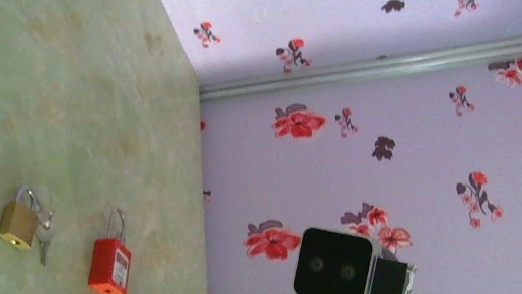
Is the brass padlock at pixel (18, 223) broader than 1 cm? Write 1 for yes and 0 for no. Answer: 1
Moving the brass padlock at pixel (18, 223) toward the red padlock at pixel (110, 256): is that a move to the left or to the right in this view? Answer: right
